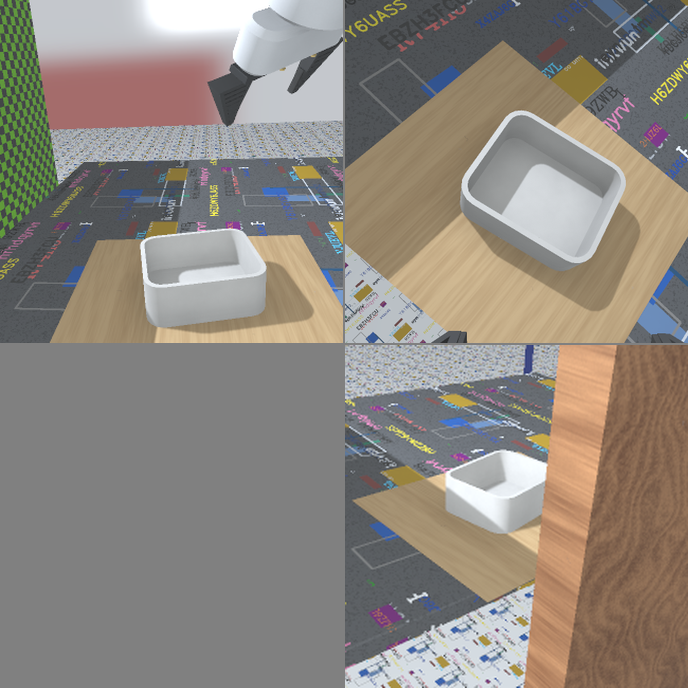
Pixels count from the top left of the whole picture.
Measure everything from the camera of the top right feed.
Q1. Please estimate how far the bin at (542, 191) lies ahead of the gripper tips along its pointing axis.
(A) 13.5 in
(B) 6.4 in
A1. A

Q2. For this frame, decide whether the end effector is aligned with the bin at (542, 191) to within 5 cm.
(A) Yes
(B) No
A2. A

